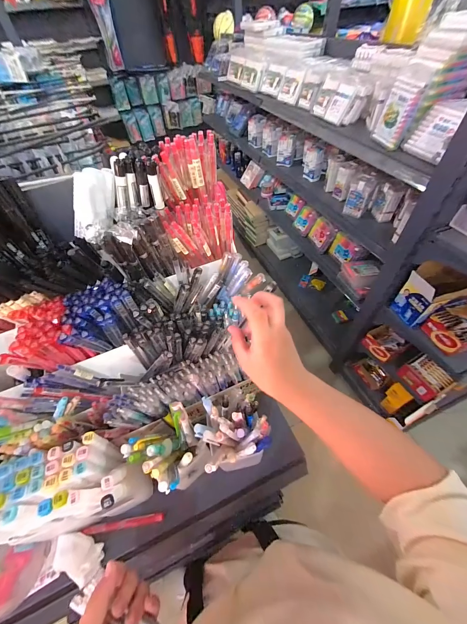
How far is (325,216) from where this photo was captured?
1.427 metres

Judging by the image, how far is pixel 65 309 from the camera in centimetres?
29.6

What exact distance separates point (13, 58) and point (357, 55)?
128.2 centimetres

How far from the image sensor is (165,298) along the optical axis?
368 millimetres

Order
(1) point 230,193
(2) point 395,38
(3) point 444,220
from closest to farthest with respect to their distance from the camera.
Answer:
(3) point 444,220 → (2) point 395,38 → (1) point 230,193

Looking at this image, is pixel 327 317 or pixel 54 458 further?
pixel 327 317

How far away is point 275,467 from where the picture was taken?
43.0 centimetres

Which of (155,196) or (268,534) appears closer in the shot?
(155,196)

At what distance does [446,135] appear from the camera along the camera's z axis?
2.599 feet

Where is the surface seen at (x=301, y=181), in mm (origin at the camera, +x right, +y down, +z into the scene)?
(414, -796, 1513)

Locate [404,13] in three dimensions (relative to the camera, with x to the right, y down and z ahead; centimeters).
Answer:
(74.5, -129.5, 108.0)

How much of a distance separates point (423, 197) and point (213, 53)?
2187 millimetres

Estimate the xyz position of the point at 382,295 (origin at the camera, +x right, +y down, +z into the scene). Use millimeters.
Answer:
(629, -72, 1049)

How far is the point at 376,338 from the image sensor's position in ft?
3.820

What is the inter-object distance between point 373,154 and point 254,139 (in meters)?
1.005

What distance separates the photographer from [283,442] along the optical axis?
0.437 m

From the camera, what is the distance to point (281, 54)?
1418mm

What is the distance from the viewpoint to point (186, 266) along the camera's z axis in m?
0.357

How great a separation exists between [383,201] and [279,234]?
877 millimetres

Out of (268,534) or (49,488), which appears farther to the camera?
(268,534)

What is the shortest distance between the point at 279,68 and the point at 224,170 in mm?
1023

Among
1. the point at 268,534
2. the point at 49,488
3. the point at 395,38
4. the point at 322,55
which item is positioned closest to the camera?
the point at 49,488

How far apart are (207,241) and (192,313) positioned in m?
0.107
